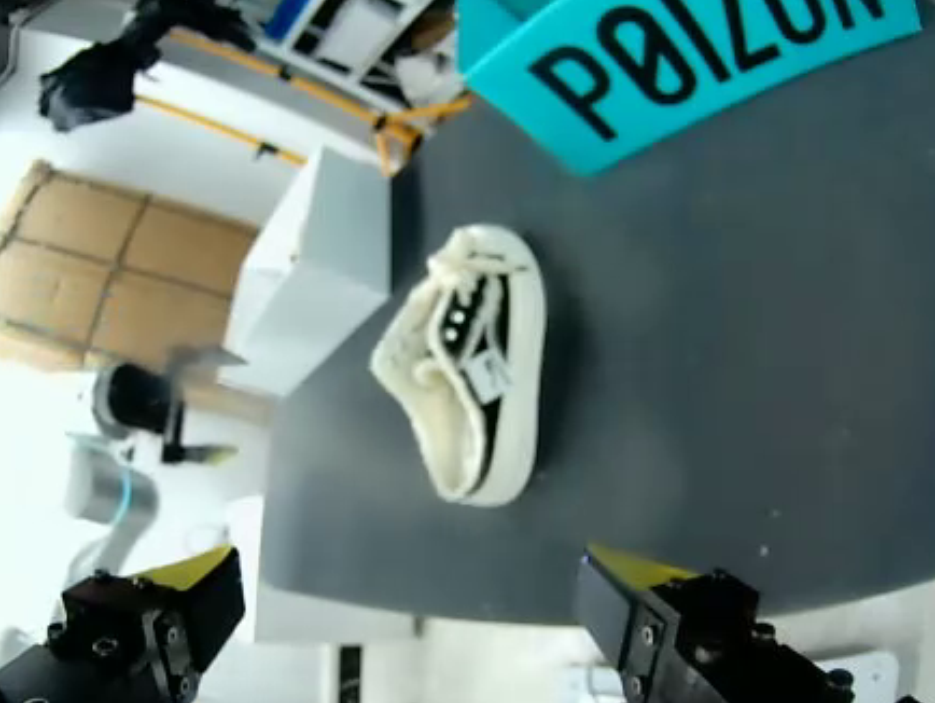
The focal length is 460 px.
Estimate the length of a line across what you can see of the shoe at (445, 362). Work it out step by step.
Real size ≈ 13.7 cm
Edges: (373, 357), (539, 370)
Size in pixels = √((539 − 373)² + (370 − 357)²) = 167 px
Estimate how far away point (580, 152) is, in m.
0.336
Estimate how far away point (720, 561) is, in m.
0.205
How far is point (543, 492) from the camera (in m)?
0.331
